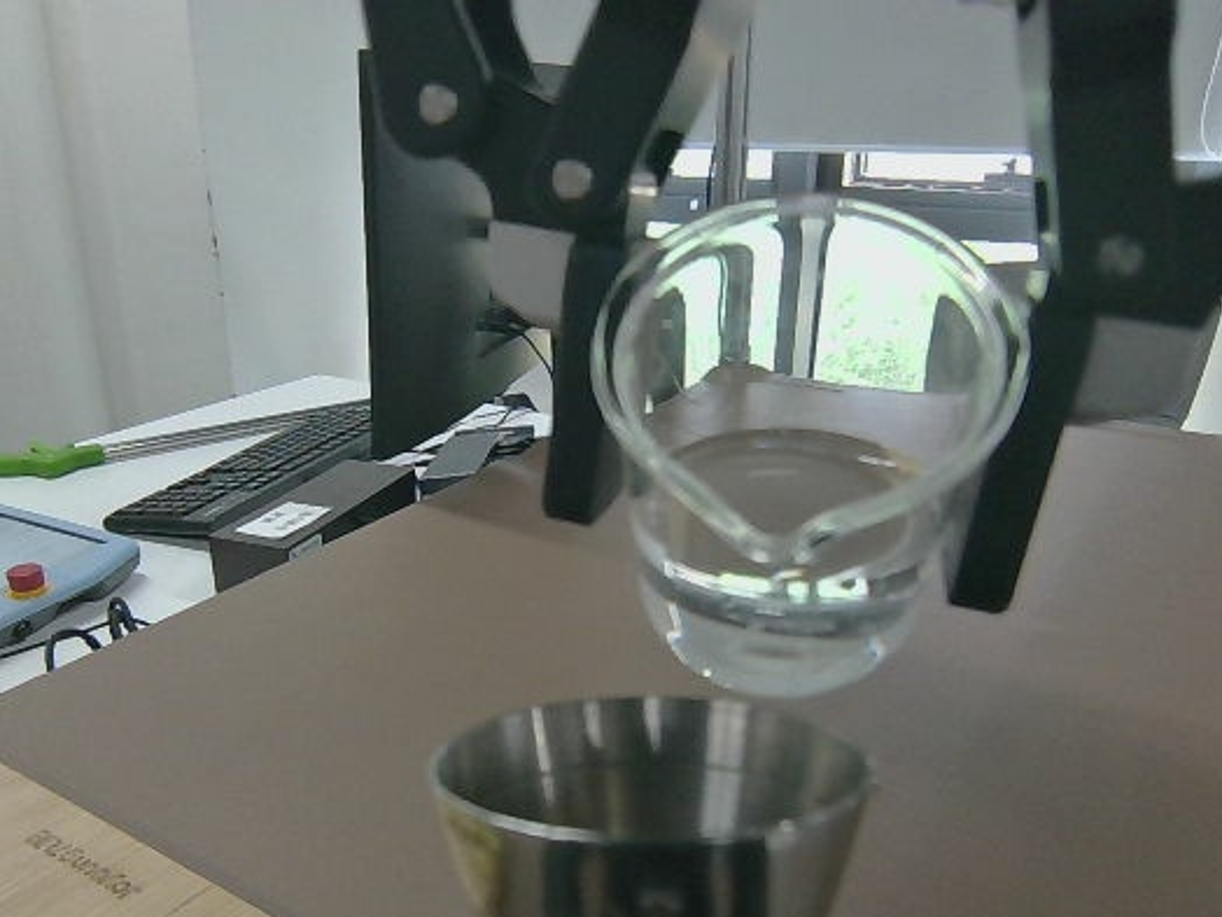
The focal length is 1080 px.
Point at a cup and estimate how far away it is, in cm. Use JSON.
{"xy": [810, 362], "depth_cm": 13.6}
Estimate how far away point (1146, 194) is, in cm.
11.8
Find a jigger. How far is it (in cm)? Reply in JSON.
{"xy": [649, 845], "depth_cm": 10.5}
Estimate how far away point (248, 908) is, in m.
0.432
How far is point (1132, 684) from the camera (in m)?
0.628
